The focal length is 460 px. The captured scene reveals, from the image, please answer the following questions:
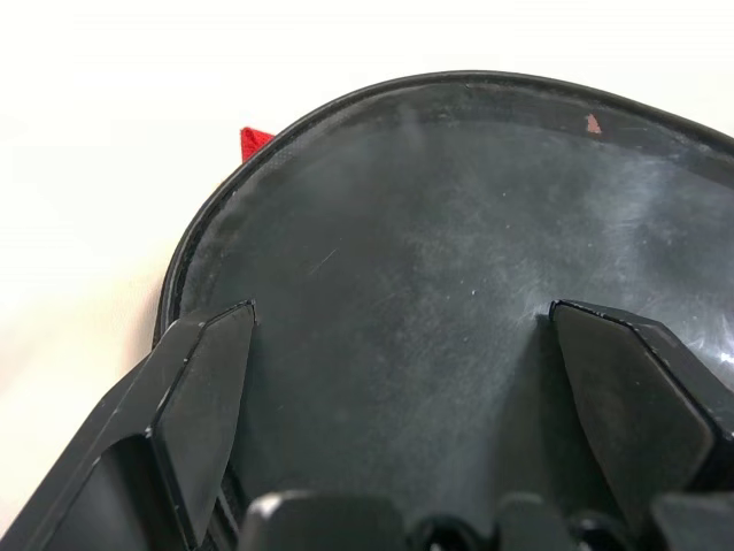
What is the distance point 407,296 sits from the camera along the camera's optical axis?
11.0 cm

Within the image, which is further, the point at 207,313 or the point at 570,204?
the point at 570,204

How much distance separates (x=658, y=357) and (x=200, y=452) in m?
0.071

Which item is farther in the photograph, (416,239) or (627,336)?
(416,239)

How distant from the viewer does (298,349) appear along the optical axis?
0.103 meters

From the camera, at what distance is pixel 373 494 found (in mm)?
88

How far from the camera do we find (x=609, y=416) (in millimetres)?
78

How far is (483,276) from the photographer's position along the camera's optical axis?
11.2 centimetres

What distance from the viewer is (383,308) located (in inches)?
4.26

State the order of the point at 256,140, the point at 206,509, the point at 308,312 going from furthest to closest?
the point at 256,140 > the point at 308,312 > the point at 206,509

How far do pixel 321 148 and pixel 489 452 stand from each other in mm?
95

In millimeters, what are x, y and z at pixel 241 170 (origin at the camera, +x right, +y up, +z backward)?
(-36, 30, -131)

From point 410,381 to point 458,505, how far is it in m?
0.026

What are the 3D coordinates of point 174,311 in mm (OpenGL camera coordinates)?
(-45, -8, -105)

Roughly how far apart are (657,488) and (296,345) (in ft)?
0.234

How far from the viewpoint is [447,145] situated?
137 mm

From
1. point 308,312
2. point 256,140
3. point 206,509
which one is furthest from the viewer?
point 256,140

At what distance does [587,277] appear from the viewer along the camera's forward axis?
0.364 feet

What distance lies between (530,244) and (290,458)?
7.8 centimetres

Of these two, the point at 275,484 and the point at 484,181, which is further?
the point at 484,181

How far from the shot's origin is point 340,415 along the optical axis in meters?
0.095

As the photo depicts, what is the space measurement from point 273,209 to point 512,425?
0.080 m

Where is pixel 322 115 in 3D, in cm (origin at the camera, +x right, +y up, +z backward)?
(-1.4, 5.1, -14.4)
